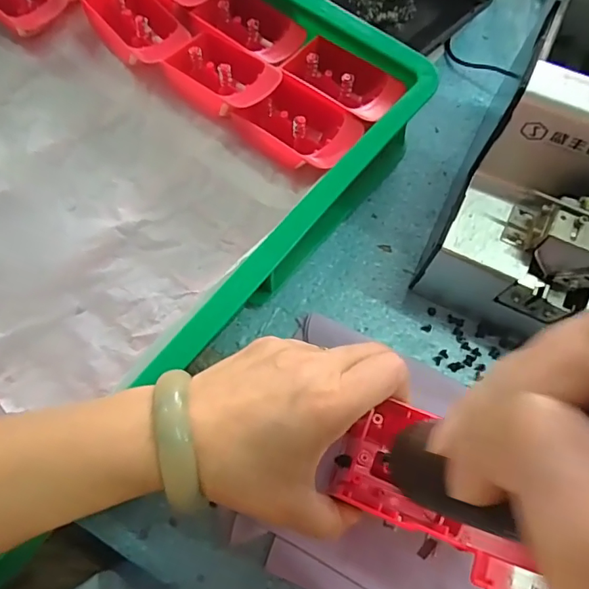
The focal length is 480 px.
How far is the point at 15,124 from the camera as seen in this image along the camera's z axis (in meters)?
0.351

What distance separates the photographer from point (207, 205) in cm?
33.2

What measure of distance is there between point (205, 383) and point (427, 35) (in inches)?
14.57

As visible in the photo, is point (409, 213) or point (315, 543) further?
point (409, 213)

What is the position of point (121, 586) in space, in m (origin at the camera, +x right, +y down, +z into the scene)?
(-0.133, 0.223, 0.361)

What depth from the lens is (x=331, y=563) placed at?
0.968ft

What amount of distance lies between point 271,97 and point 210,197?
3.11 inches

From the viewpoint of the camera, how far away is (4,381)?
0.288 meters

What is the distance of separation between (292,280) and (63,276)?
0.157 meters

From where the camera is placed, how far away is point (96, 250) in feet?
1.024

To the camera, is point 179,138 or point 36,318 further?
point 179,138

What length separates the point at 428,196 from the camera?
0.377 m

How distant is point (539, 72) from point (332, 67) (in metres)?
0.147

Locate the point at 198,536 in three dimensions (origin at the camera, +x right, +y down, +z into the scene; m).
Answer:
(-0.060, 0.151, 0.297)

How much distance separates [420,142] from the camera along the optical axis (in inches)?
15.68

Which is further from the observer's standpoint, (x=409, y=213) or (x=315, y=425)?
(x=409, y=213)

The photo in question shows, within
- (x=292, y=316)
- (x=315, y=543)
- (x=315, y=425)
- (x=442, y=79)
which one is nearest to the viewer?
(x=315, y=425)

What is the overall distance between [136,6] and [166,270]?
21.3 cm

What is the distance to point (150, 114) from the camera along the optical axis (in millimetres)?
356

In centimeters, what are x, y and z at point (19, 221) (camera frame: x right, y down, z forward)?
(-18.8, -5.0, 31.8)

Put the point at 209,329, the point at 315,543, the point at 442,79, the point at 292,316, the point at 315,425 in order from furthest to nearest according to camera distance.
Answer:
the point at 442,79, the point at 292,316, the point at 315,543, the point at 209,329, the point at 315,425

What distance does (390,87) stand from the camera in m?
0.329

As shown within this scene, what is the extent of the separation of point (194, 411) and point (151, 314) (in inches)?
4.27
